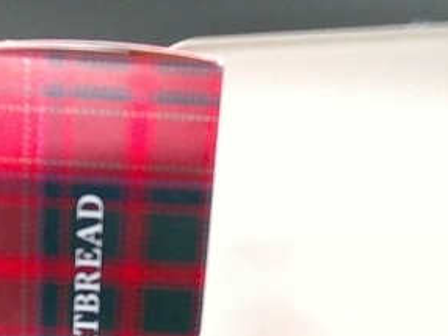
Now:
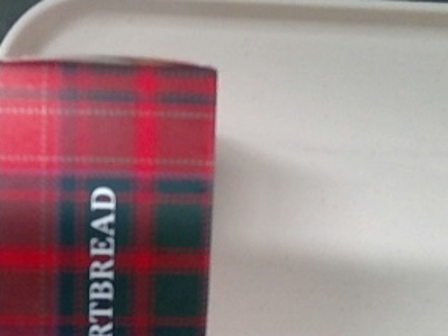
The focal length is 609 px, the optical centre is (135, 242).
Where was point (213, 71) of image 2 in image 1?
moved
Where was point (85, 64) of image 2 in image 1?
moved
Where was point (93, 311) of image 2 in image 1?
moved
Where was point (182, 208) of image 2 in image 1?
moved
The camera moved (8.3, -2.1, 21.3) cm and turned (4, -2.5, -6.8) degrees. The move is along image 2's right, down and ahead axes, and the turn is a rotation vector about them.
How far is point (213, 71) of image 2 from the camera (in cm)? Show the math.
In image 1: it moved, so can't triangulate
Estimated depth ≈ 10.7 cm
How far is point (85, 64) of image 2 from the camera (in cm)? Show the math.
In image 1: it moved, so can't triangulate
Estimated depth ≈ 10.5 cm
